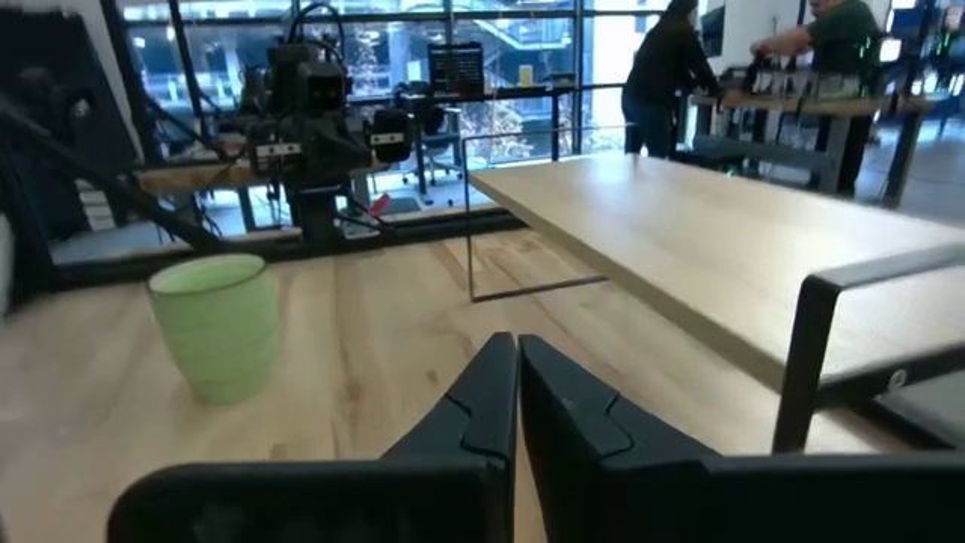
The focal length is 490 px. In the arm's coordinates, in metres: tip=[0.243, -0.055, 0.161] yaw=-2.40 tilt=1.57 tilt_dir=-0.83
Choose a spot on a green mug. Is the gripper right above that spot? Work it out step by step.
Green mug: pixel (213, 293)
Spot straight below the gripper: below the image
Error right in the image ≈ -0.208 m
Error up in the image ≈ 0.229 m
Image right, in the arm's axes = (cos(yaw), sin(yaw)) = (cos(-2.40), sin(-2.40)) = (-0.737, -0.675)
Image up, in the arm's axes = (-sin(yaw), cos(yaw)) = (0.675, -0.737)
Move = error right × image right + error up × image up = -0.208 × (-0.737, -0.675) + 0.229 × (0.675, -0.737) = (0.308, -0.028) m
New position = tip + move = (0.243, -0.055) + (0.308, -0.028) = (0.551, -0.083) m
Distance to move = √(0.308² + (-0.028)²) = 0.309 m
Lined up (within 0.02 m)? 0.309 ≥ 0.02, so no
